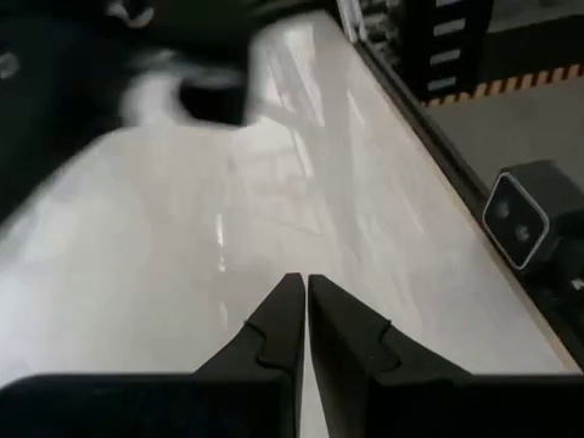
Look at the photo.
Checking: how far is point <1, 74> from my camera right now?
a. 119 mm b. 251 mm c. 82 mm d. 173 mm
a
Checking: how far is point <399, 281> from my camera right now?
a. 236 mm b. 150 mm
a
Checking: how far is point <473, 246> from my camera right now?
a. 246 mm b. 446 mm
a
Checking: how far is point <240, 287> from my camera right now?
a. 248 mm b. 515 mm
a
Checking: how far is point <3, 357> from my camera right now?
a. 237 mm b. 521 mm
a
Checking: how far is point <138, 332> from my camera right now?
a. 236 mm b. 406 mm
a
